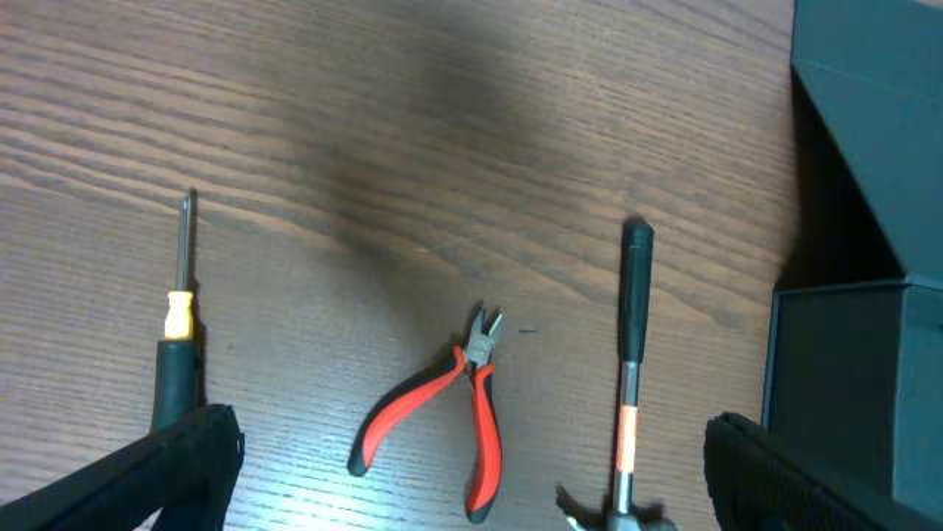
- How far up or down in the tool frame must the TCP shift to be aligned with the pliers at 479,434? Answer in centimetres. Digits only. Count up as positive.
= -12.1
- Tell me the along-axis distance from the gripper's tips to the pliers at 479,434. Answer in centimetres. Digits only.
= 11.9
